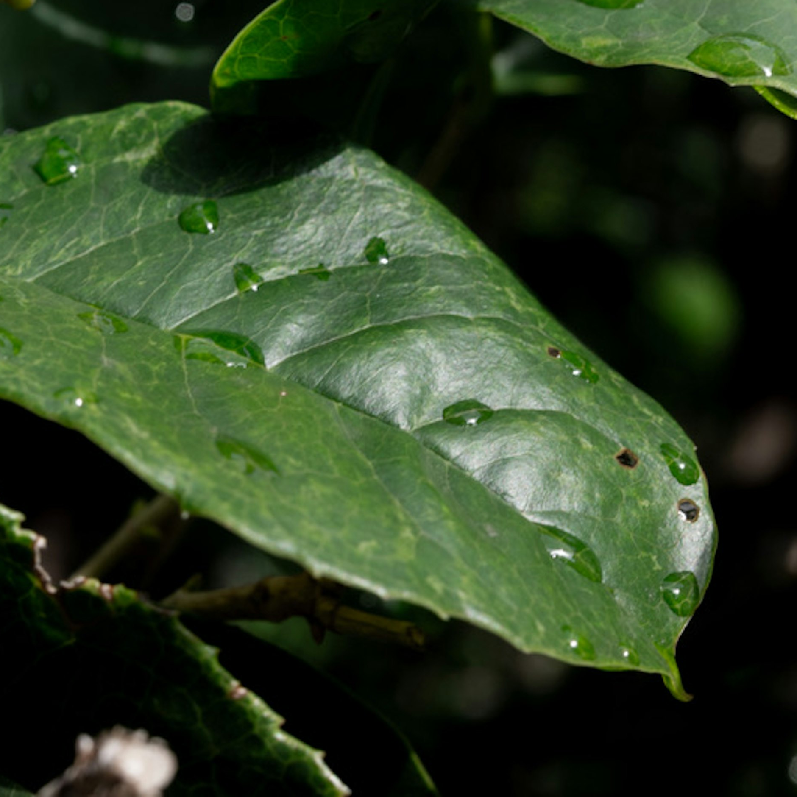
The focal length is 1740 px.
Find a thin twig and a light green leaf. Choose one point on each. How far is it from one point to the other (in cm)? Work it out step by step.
Thin twig: at (297, 604), depth ≈ 14.4 cm
Light green leaf: at (263, 356), depth ≈ 13.5 cm
Offset in the image plane ≈ 2.1 cm
Depth offset = 14.4 − 13.5 = 0.9 cm
Total distance = √(offset in the image plane² + depth offset²) = √(2.1² + 0.9²) = 2.3 cm
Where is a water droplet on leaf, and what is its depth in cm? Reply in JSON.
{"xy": [740, 57], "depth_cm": 13.9}
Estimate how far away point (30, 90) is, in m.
0.20
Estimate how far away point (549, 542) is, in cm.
12.8
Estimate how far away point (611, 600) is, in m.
0.13
